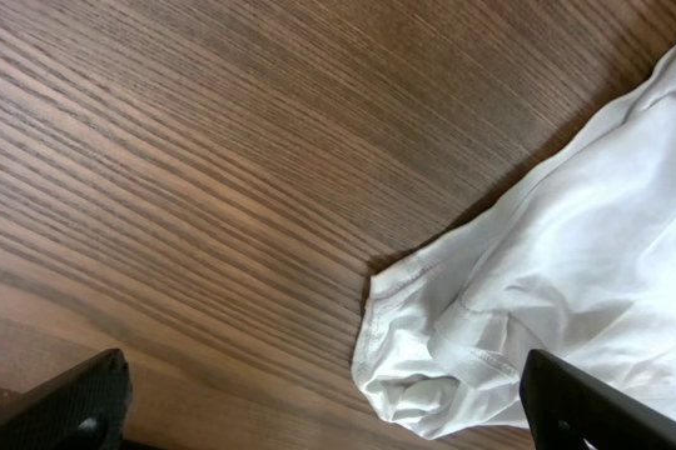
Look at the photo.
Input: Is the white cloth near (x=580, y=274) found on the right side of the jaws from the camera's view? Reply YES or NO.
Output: YES
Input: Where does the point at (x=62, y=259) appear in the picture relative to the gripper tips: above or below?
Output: above
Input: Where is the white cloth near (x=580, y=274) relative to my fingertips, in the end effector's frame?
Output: right: 13.6 centimetres, down: 4.7 centimetres, forward: 11.4 centimetres
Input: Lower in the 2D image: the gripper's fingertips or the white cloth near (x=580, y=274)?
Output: the gripper's fingertips
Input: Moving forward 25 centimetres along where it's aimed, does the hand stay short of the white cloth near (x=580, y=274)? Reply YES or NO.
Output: NO
